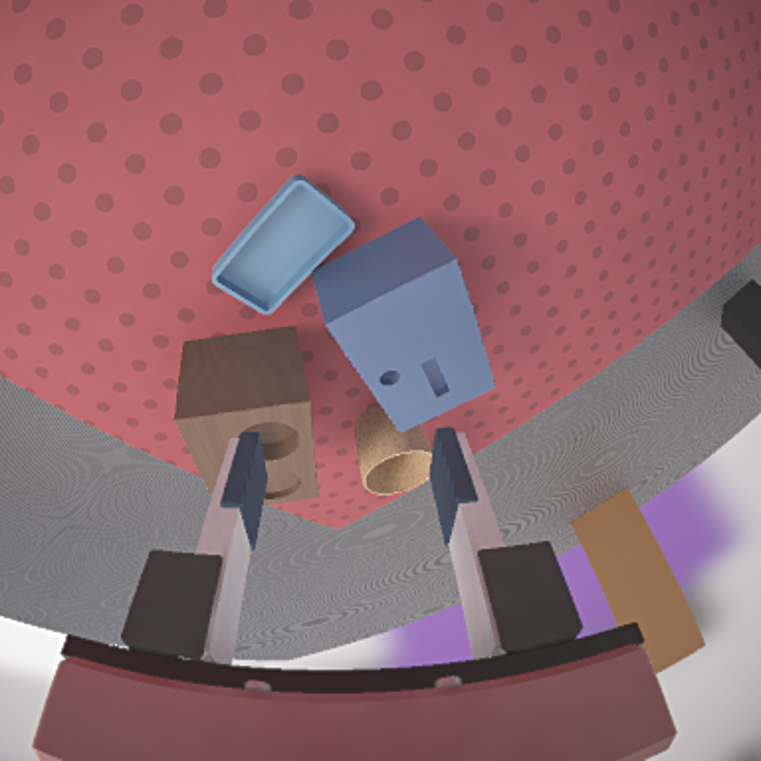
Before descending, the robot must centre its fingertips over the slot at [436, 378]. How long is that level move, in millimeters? Approx. 81 millimetres
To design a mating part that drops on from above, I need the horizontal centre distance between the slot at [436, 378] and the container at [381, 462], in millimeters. Approx. 94 millimetres
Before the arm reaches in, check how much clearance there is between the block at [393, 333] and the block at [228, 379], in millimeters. Approx. 24 millimetres
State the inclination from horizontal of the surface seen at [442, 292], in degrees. Approx. 0 deg
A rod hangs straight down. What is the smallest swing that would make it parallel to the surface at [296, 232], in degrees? Approx. 90 deg
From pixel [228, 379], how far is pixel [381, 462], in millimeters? Approx. 159 millimetres
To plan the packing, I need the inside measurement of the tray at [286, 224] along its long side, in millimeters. Approx. 64 millimetres
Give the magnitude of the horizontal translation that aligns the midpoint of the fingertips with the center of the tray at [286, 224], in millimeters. Approx. 18 millimetres
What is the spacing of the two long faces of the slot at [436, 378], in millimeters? Approx. 9 millimetres
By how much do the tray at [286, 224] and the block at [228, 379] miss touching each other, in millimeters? Approx. 18 millimetres
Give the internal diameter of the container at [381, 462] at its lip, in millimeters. Approx. 53 millimetres
